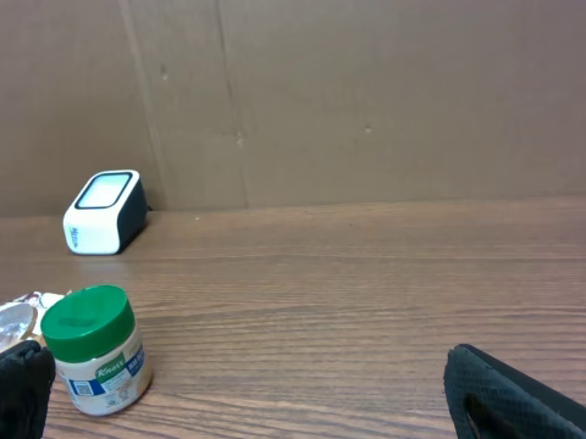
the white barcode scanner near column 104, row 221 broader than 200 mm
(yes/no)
No
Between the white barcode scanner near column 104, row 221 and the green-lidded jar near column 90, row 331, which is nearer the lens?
The green-lidded jar
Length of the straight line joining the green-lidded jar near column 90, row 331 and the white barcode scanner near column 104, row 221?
Roughly 29.8 cm
